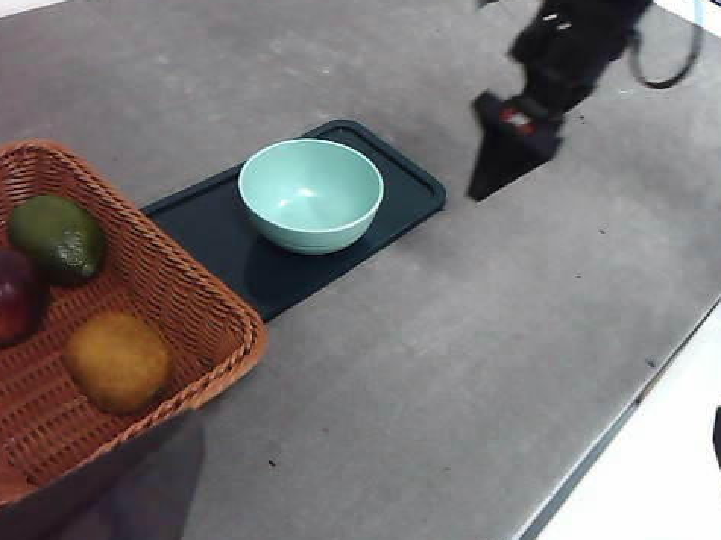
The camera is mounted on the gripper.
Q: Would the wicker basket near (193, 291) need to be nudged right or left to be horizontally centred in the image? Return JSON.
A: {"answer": "right"}
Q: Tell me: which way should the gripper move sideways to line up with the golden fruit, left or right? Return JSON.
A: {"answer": "left"}
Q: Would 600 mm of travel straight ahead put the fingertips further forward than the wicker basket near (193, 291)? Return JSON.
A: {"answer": true}
